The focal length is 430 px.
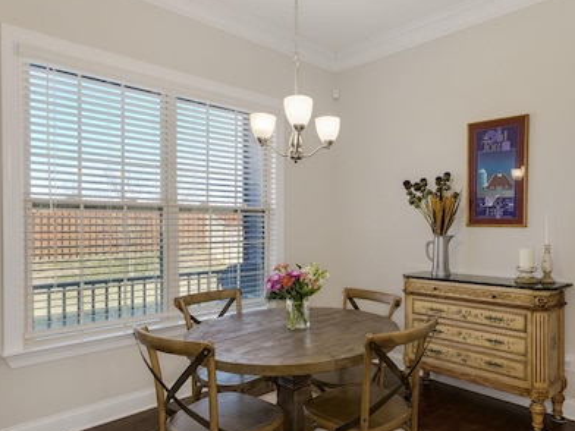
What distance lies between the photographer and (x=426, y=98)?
3.76 m

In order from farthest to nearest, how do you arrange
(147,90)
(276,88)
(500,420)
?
(276,88)
(147,90)
(500,420)

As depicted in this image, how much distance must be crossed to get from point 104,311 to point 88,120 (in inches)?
51.2

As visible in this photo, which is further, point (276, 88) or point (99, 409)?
point (276, 88)

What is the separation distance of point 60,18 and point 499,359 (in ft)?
12.0

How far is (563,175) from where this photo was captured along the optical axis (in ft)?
9.38

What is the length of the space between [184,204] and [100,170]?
64 cm

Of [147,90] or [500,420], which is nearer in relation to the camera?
[500,420]

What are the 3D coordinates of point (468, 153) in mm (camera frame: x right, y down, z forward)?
(1490, -510, 3392)

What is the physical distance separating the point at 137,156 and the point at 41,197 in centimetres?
67

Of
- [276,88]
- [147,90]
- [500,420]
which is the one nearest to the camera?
[500,420]

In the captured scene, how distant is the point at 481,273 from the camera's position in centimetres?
330

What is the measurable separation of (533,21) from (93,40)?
3.11 m

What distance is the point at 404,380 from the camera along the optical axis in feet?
6.45

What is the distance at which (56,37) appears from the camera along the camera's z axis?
298 centimetres

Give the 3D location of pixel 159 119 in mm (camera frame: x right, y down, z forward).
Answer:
(-934, -711, 3409)

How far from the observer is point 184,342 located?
5.76 ft

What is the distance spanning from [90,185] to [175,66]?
1.12 meters

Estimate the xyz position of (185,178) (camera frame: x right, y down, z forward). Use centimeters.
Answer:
(-78, -29, 353)

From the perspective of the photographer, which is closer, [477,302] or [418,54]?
[477,302]

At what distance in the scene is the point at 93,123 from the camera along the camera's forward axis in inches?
123

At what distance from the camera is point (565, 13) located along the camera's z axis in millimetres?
2886

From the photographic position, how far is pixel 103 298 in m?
3.15
